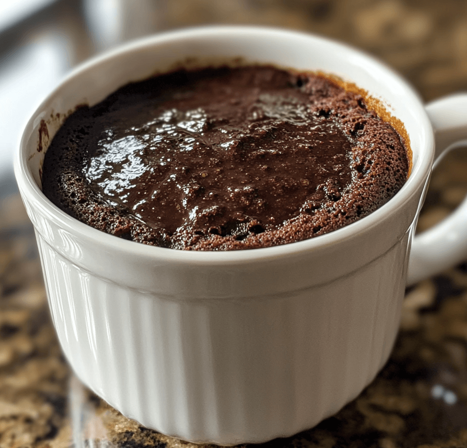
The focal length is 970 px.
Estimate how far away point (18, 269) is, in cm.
29.7
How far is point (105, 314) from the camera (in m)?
0.209
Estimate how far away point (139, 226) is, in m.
0.214
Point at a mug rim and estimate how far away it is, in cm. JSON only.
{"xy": [223, 255], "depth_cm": 19.2}
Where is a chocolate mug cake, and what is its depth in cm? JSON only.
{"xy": [224, 158], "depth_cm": 23.1}
